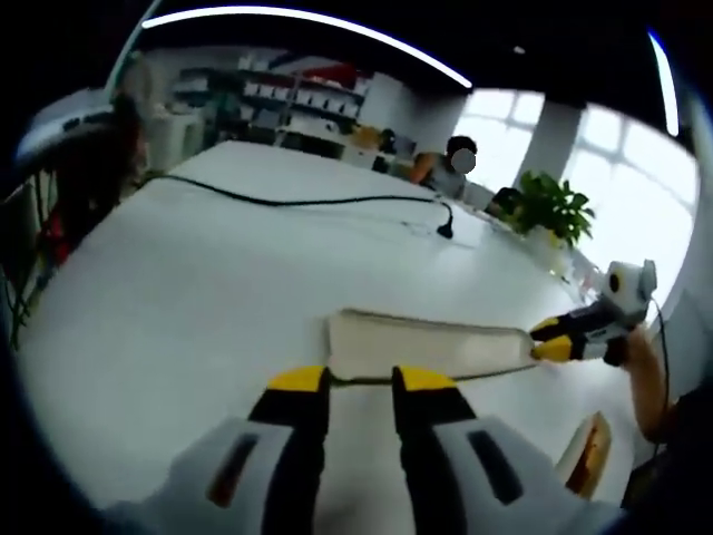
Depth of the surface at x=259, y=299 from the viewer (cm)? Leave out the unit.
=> 15.1
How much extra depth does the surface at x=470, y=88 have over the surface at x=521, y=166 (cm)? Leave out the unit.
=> 76.6
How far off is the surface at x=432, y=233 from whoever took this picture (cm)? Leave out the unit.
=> 43.1
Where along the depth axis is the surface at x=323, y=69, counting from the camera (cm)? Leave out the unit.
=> 342.3
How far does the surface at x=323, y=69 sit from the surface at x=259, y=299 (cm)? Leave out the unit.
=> 517.9
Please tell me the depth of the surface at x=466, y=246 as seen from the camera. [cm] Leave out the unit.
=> 44.8
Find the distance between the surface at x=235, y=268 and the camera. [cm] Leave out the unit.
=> 16.7
